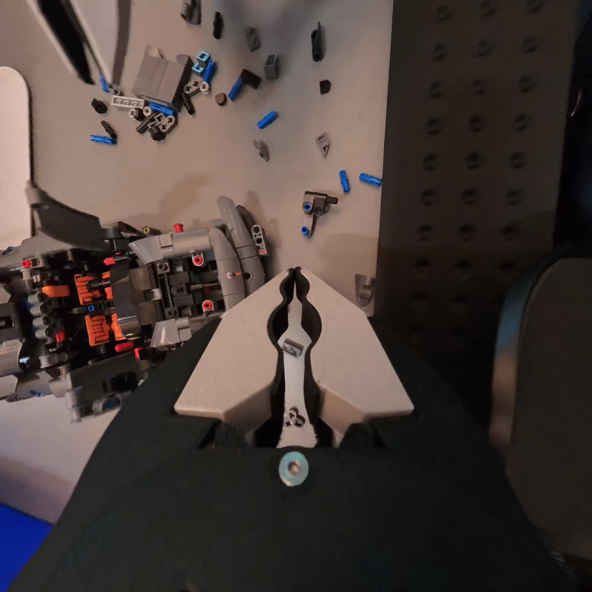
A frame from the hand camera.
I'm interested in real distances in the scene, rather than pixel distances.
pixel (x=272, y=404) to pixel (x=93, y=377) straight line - 13.3 cm
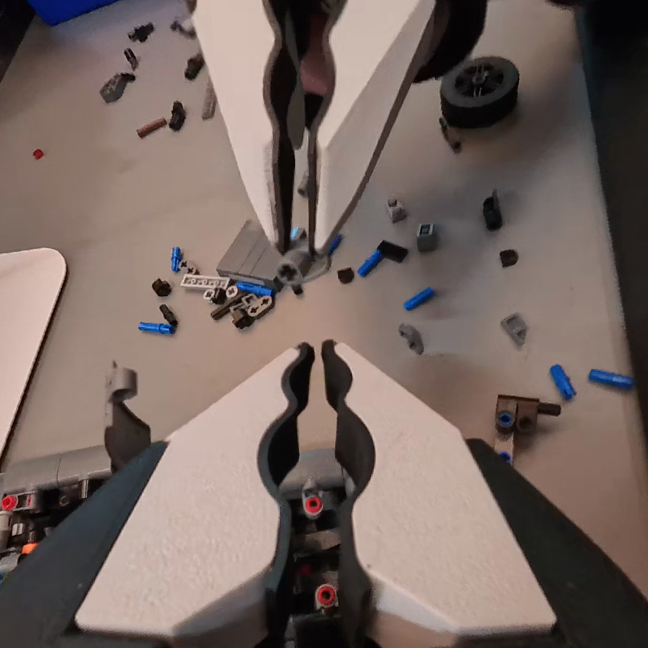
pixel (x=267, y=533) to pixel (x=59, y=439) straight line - 24.4 cm
